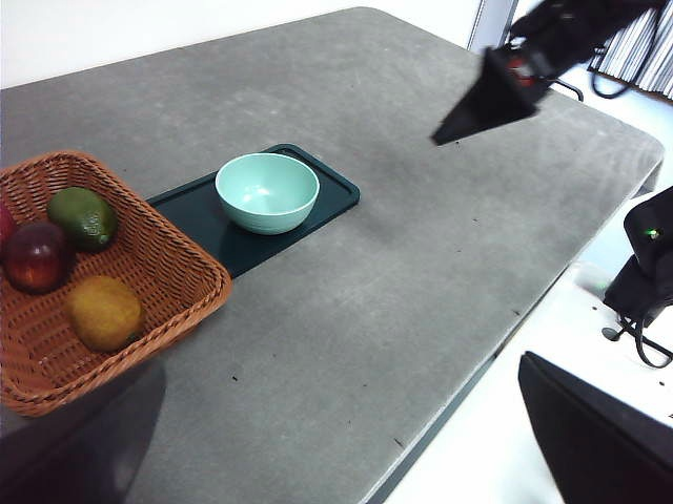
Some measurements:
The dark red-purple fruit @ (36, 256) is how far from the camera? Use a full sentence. The camera sees the dark red-purple fruit @ (36, 256) at a depth of 17.2in.
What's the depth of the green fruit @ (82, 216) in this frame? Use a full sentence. In camera coordinates, the green fruit @ (82, 216) has a depth of 19.0in.
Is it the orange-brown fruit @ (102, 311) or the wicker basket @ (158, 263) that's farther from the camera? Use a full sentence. Seen from the camera, of the orange-brown fruit @ (102, 311) and the wicker basket @ (158, 263) the further one is the wicker basket.
